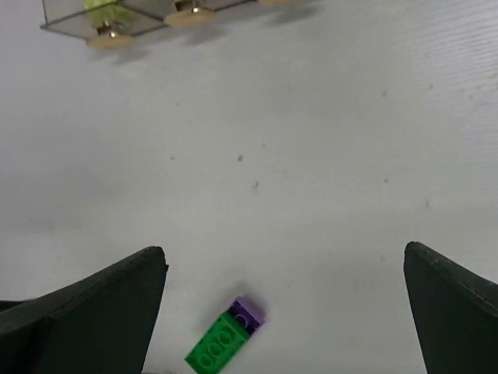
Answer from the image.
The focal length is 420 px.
Say the depth of the green lego at (220, 344). Give it in inches.
13.9 in from the camera.
I'd like to know the width of the green lego at (220, 344). Give it in inches.
About 1.2 in across.
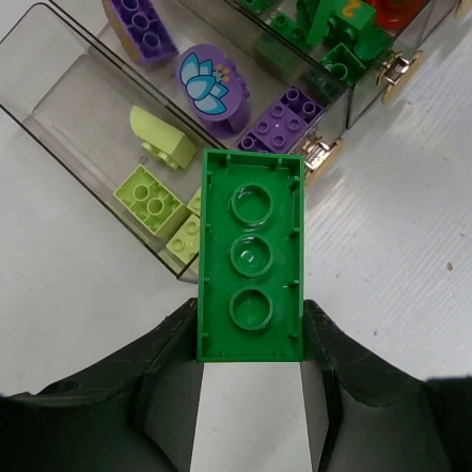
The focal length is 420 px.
Say the depth of the green brick at (184, 245). Give it in inches.
11.8 in from the camera.
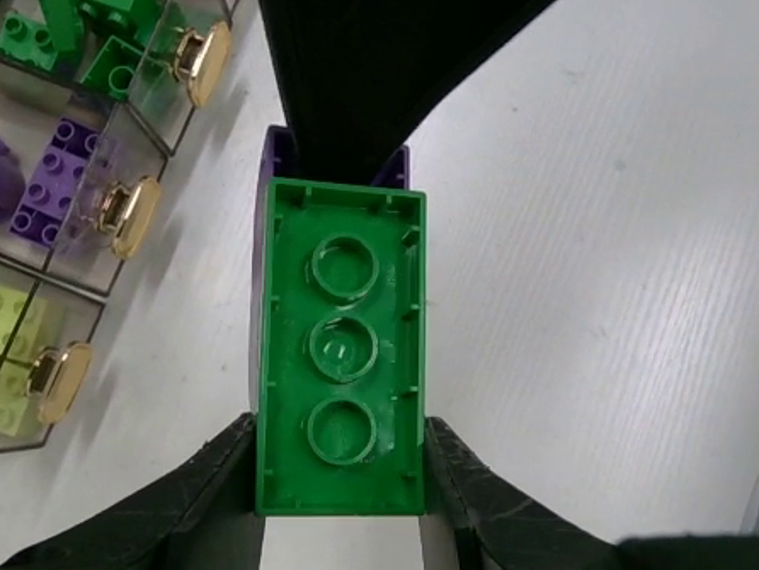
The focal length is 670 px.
Say the depth of the green lego at (344, 257). Give it in inches.
5.2 in from the camera.
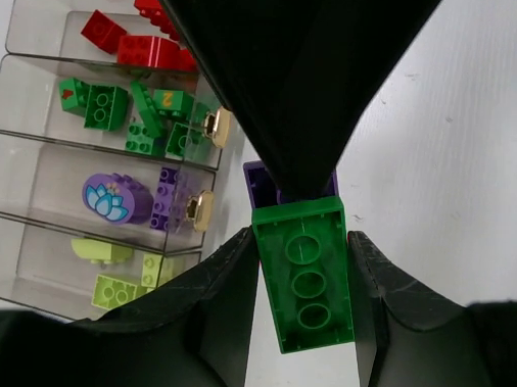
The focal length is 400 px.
Say the depth of the green brick at (73, 91). Give it in inches.
16.0 in from the camera.
